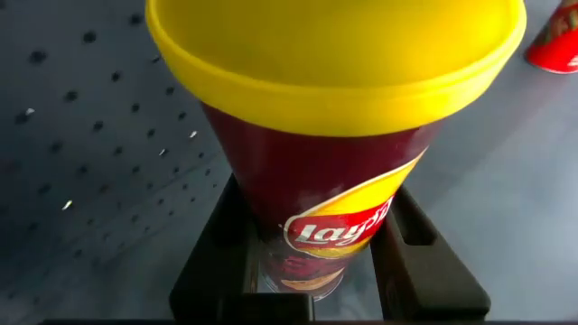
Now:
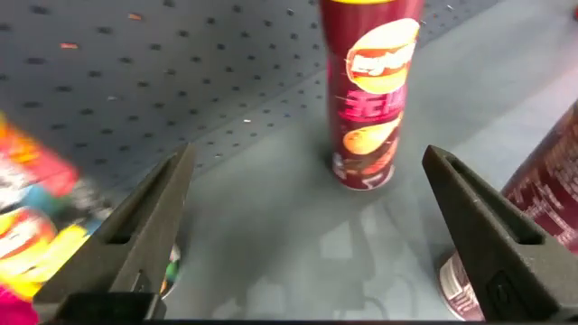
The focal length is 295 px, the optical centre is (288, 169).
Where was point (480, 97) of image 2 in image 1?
[445, 147]
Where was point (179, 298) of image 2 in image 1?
out of view
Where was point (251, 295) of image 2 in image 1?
out of view
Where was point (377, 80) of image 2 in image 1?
moved
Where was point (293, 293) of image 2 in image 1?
out of view
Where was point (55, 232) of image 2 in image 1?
out of view
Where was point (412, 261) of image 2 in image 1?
out of view
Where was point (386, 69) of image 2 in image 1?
moved
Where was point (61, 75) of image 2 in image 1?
out of view
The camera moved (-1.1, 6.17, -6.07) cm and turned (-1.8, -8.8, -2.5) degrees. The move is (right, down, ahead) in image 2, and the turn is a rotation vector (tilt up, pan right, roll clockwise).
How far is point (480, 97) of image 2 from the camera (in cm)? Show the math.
In image 1: (445, 147)
Lens distortion: small
Without the rotation = (445, 147) rotated by (1.8, 8.8, 2.5) degrees = (511, 144)
Shift in y = 144 - 97 = 47 px
Pixels from centre = 144 - 169 = -25 px
Depth = (focal length × move down - pixels from centre × move ahead) / shift = (295 × 6.17 - (-25) × (-6.07)) / 47 = (1820.15 - 151.75) / 47 = 1668.4 / 47 = 35.5 cm
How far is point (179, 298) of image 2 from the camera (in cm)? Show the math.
In image 1: out of view, so can't triangulate
Estimated depth ≈ 28.1 cm
